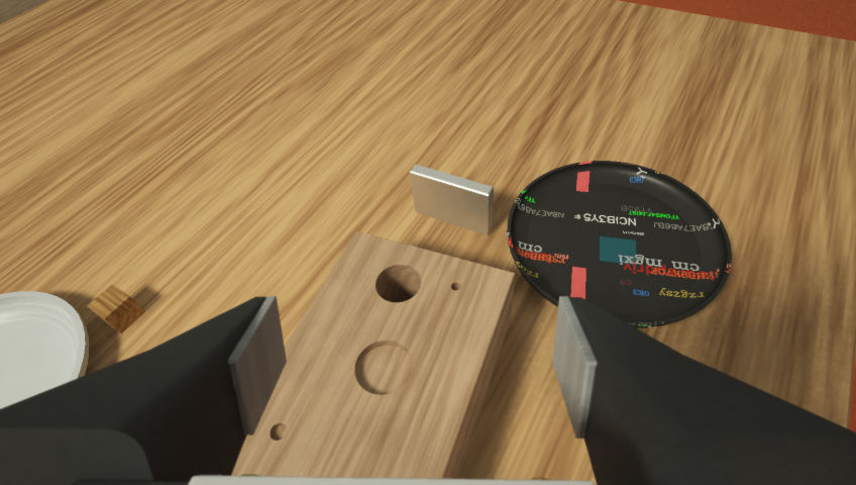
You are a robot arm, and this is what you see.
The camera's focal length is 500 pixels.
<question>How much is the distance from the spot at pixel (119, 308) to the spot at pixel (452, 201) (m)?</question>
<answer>0.226m</answer>
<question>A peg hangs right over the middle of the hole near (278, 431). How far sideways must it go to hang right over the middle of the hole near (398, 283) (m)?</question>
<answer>0.094m</answer>
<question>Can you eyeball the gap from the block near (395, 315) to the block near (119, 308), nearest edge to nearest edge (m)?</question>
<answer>0.134m</answer>
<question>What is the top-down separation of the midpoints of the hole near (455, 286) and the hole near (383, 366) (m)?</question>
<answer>0.058m</answer>
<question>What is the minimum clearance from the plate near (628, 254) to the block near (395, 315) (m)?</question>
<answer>0.021m</answer>
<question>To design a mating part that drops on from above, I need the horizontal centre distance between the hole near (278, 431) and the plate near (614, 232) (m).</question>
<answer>0.234m</answer>
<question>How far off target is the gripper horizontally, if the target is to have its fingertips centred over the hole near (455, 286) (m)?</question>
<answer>0.097m</answer>
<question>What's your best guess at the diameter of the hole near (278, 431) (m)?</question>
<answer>0.008m</answer>
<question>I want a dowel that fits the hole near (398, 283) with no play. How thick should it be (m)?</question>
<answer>0.025m</answer>
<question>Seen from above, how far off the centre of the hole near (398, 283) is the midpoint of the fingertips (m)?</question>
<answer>0.104m</answer>
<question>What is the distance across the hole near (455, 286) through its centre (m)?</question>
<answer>0.005m</answer>
